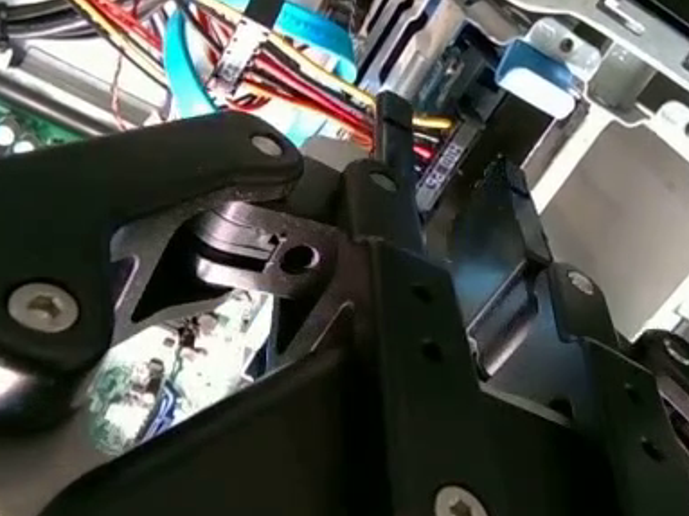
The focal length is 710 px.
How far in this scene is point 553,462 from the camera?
0.085 meters

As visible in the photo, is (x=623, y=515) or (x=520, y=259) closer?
(x=623, y=515)

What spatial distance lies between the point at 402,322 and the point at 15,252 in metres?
0.042

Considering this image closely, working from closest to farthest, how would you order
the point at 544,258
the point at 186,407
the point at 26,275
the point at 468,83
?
the point at 26,275 < the point at 544,258 < the point at 468,83 < the point at 186,407

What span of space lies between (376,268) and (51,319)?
0.127 ft

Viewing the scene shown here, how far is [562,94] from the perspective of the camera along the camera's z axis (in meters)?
0.142

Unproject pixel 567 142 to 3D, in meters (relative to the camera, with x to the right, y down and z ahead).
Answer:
(0.050, -0.026, 0.156)

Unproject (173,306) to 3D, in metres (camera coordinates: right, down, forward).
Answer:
(-0.026, 0.007, 0.111)

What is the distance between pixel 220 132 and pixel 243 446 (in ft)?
0.172

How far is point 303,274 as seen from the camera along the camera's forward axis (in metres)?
0.114

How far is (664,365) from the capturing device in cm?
11.4

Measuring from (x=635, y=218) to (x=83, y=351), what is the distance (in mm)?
191

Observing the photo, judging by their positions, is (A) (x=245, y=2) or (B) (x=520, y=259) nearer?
(B) (x=520, y=259)

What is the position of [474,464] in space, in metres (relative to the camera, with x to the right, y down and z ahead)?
(0.013, 0.020, 0.071)

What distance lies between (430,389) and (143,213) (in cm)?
4.0

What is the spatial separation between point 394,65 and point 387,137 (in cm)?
6.7

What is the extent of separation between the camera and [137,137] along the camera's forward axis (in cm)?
9.8

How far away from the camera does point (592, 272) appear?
0.234m

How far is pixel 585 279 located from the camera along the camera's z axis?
0.118 meters

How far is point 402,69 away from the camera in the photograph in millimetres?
161

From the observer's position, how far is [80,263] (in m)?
0.077

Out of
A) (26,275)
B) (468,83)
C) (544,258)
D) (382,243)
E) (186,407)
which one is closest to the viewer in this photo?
(26,275)

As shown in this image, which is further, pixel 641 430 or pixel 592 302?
pixel 592 302
